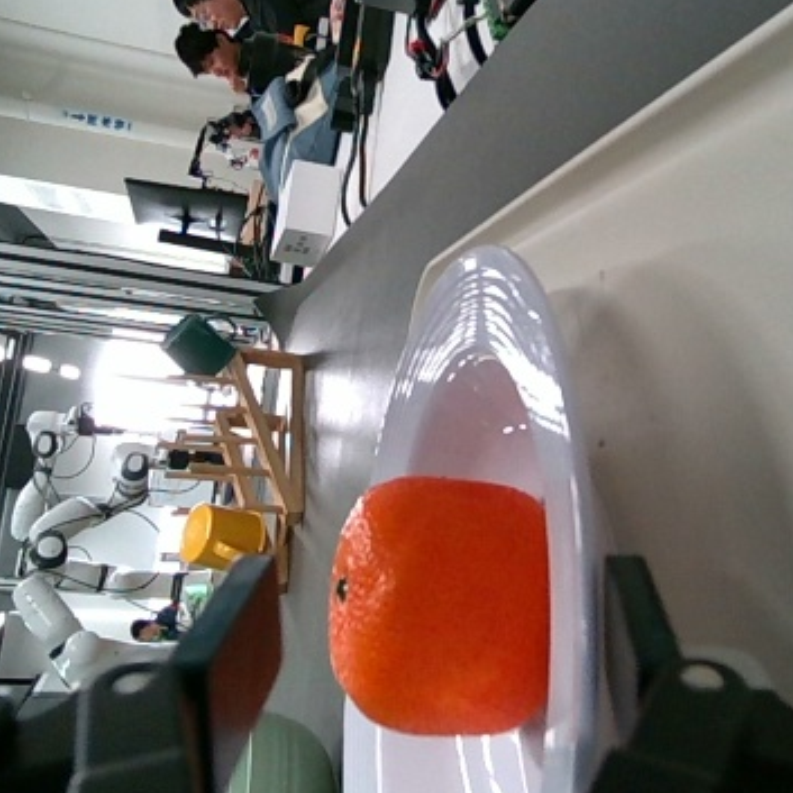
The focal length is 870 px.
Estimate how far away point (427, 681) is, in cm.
21.1
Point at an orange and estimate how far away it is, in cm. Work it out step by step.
Pixel: (441, 560)
Edges: (440, 477), (440, 733)
Size in the image = 733 − 477 = 256 px
Actual size ≈ 6.4 cm
Distance = focal length × actual size ÷ size in the image = 870 × 6.4 ÷ 256 = 21.8 cm
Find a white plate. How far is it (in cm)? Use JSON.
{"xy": [477, 407], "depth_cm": 28.9}
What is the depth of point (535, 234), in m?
0.32
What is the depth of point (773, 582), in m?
0.16
